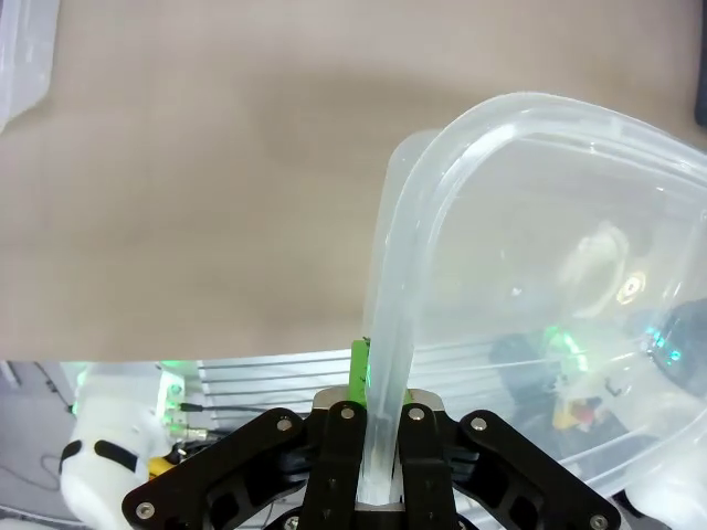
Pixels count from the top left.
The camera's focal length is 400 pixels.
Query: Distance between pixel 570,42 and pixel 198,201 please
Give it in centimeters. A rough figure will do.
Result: approx. 36 cm
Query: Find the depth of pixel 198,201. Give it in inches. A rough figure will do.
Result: approx. 12 in
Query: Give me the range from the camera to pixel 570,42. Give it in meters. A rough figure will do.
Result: approx. 0.29 m
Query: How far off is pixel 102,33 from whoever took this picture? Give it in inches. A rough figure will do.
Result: approx. 9 in
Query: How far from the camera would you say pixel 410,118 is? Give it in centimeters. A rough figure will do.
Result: approx. 31 cm
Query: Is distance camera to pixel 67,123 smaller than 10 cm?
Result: no
